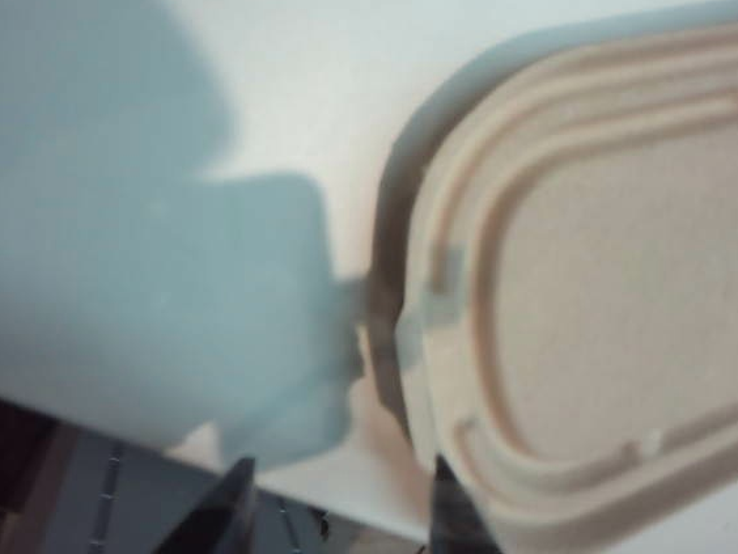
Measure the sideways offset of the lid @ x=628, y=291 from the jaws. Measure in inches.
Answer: 2.6 to the right
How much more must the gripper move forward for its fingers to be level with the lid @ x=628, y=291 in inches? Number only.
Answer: 2.5
